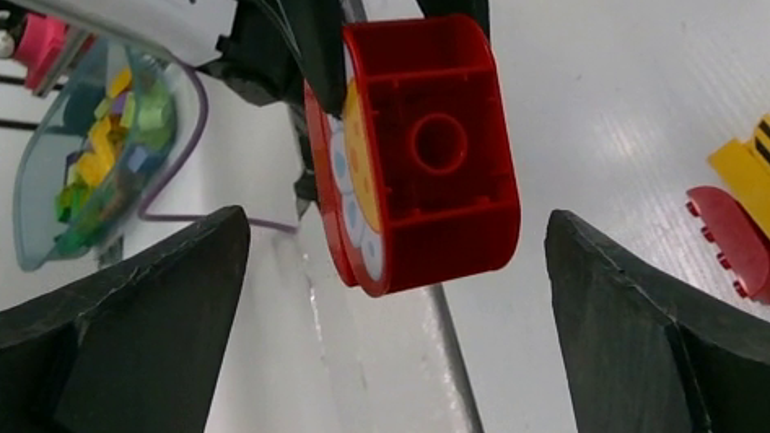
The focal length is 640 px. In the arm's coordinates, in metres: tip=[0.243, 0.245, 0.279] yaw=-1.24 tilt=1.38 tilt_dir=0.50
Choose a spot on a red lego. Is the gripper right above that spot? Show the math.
Red lego: pixel (430, 152)
Spot straight below the gripper: (395, 219)
Offset right in the image ≈ 0.017 m
Offset up in the image ≈ 0.010 m
Image right, in the arm's axes = (cos(yaw), sin(yaw)) = (cos(-1.24), sin(-1.24)) = (0.325, -0.946)
Image up, in the arm's axes = (-sin(yaw), cos(yaw)) = (0.946, 0.325)
Move = offset right * image right + offset up * image up = 0.017 * (0.325, -0.946) + 0.010 * (0.946, 0.325) = (0.015, -0.013) m
Goal = tip + move = (0.243, 0.245) + (0.015, -0.013) = (0.258, 0.232) m
Distance to move = sqrt(0.015^2 + (-0.013)^2) = 0.01985 m
Lined up (within 0.02 m)? 0.01985 < 0.02, so yes
